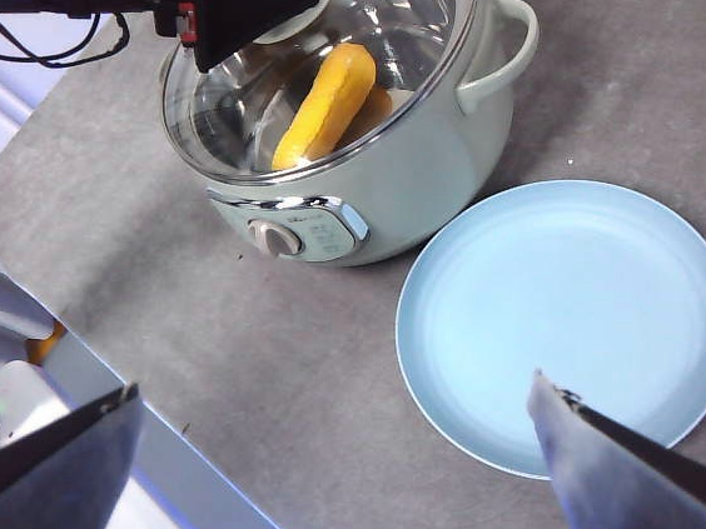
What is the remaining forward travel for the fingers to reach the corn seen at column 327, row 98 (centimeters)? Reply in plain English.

For the fingertips to be even with the corn seen at column 327, row 98, the arm must advance 34.3 cm.

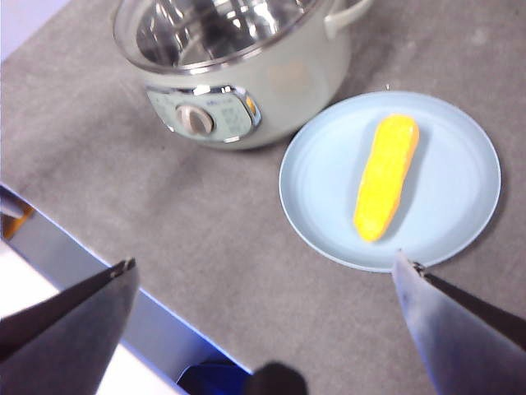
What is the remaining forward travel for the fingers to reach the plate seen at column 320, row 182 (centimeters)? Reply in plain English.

For the fingertips to be even with the plate seen at column 320, row 182, the arm must advance 25.3 cm.

